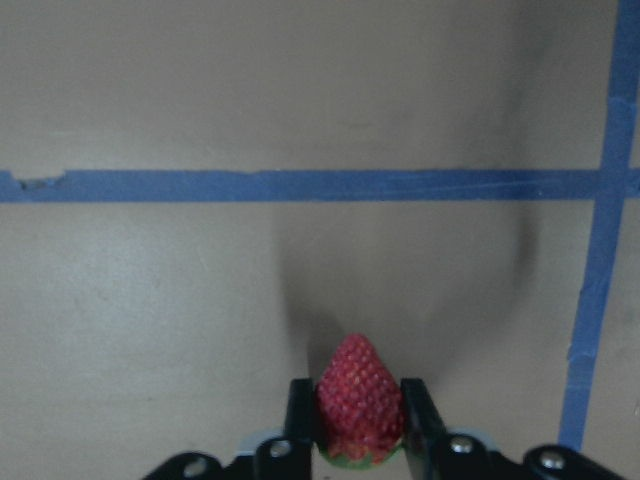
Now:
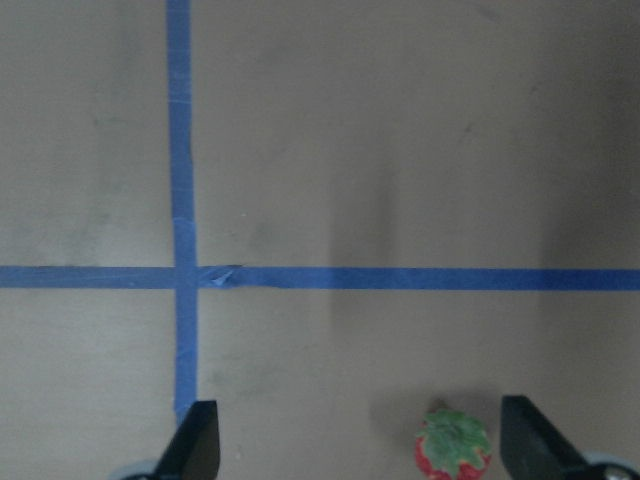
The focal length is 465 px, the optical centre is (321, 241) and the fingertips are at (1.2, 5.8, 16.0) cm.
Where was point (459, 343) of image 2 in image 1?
out of view
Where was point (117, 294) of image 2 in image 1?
[518, 207]
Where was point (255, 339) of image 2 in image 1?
out of view
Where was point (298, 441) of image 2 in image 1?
out of view
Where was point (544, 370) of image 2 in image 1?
out of view
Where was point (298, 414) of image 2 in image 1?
out of view
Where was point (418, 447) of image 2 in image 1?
out of view
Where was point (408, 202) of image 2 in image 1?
out of view
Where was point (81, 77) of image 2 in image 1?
out of view
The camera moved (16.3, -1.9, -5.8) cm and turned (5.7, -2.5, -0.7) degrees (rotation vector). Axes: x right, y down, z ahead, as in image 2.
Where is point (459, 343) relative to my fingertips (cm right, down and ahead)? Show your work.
In image 1: out of view, so can't triangulate
Depth by eye: about 21.3 cm
Right of the camera = (x - centre x) * depth / focal length = (459 - 321) * 21.3 / 465 = 6.3 cm
Down from the camera = (y - centre y) * depth / focal length = (343 - 241) * 21.3 / 465 = 4.7 cm
From the fingertips = (right, down, depth) - fingertips = (6.3, 4.7, 21.3) - (1.2, 5.8, 16.0) = (5.1, -1.1, 5.3) cm
Between the fingers? no
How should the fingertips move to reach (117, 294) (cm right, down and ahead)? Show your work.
In image 1: (518, 207)
Lens distortion: small
With the camera's turn undone = (518, 207) rotated by (-5.7, 2.5, 0.7) degrees = (542, 256)
Shift in x = 542 - 117 = 425 px
Pixels from centre = 542 - 321 = 221 px
Depth = (focal length * move right - pixels from centre * move ahead) / shift = (465 * 16.3 - 221 * (-5.8)) / 425 = (7579.5 - (-1281.8)) / 425 = 8861.3 / 425 = 20.9 cm
Right of the camera = (x - centre x) * depth / focal length = (117 - 321) * 20.9 / 465 = -9.2 cm
Down from the camera = (y - centre y) * depth / focal length = (294 - 241) * 20.9 / 465 = 2.4 cm
From the fingertips = (right, down, depth) - fingertips = (-9.2, 2.4, 20.9) - (1.2, 5.8, 16.0) = (-10.4, -3.4, 4.9) cm
Between the fingers? no
